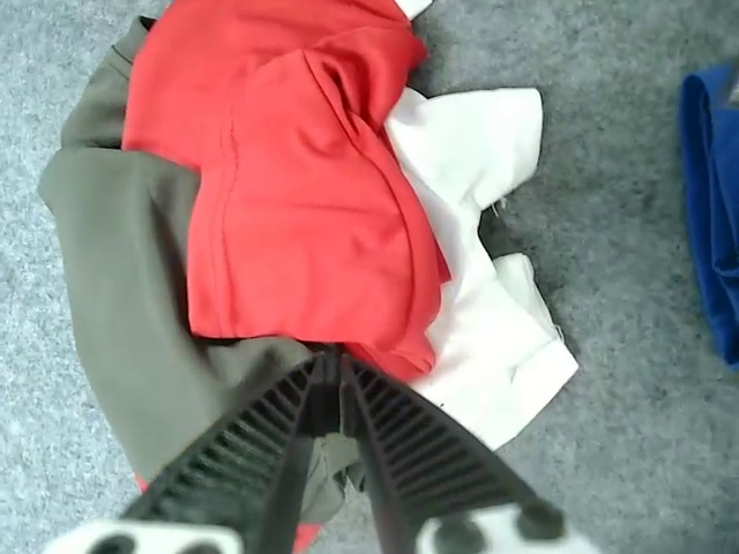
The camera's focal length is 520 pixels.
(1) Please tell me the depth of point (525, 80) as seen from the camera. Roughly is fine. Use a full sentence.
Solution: The depth of point (525, 80) is 0.24 metres.
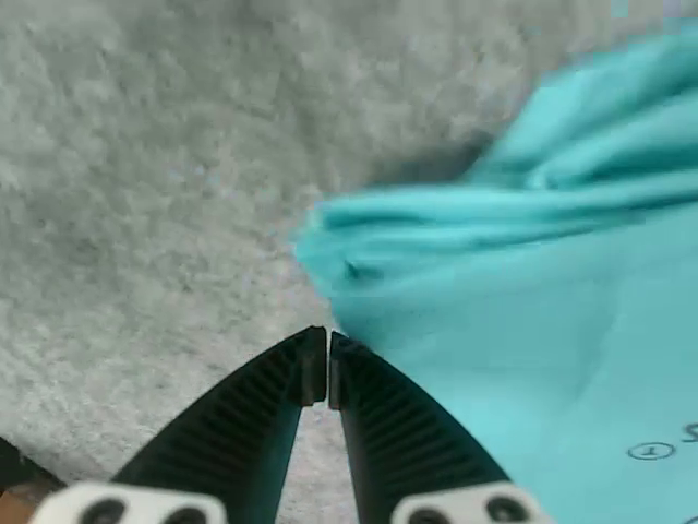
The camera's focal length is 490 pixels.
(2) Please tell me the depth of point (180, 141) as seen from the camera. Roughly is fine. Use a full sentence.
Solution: The depth of point (180, 141) is 0.12 metres.
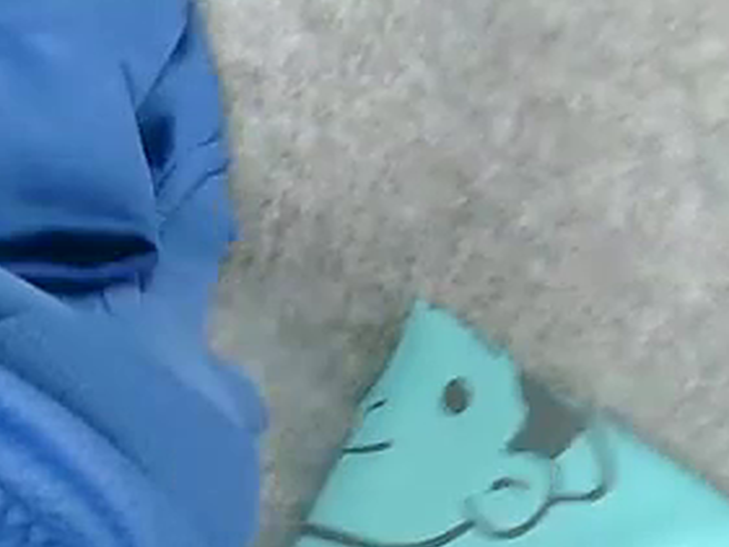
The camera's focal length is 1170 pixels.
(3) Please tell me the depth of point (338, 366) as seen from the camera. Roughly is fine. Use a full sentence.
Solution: The depth of point (338, 366) is 0.33 metres.
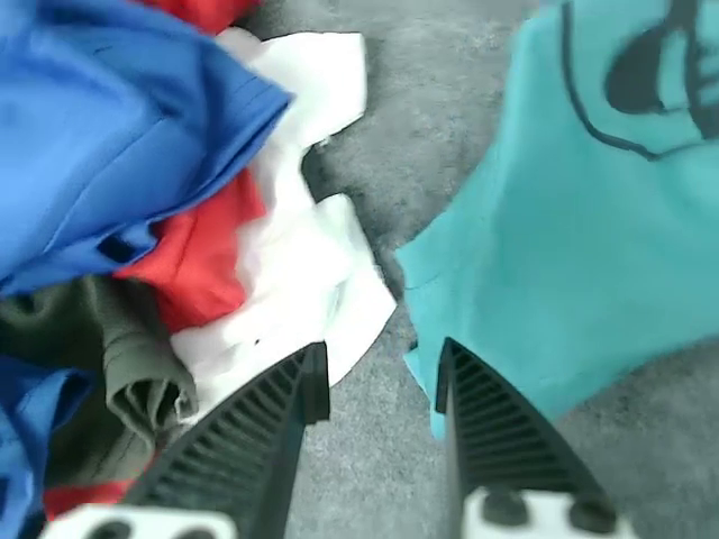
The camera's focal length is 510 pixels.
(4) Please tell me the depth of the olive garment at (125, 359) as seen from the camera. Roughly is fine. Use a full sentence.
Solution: The depth of the olive garment at (125, 359) is 0.17 metres.
